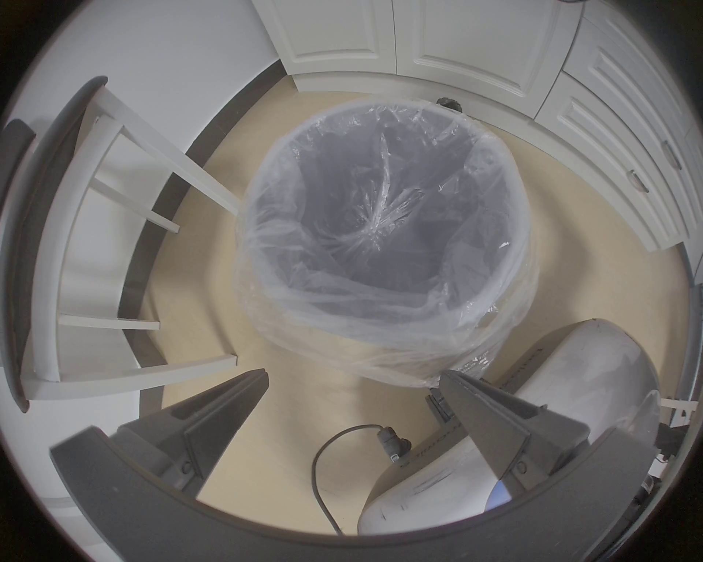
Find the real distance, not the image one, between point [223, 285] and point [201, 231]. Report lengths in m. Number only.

0.215

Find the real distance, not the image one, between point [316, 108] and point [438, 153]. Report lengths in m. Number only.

0.592

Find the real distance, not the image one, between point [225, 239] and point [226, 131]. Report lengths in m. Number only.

0.530

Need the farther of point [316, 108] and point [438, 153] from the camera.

point [316, 108]

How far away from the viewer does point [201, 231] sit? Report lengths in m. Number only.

0.469

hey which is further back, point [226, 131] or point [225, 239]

point [226, 131]

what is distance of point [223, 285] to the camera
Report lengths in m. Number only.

0.417

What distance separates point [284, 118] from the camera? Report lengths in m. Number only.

0.507

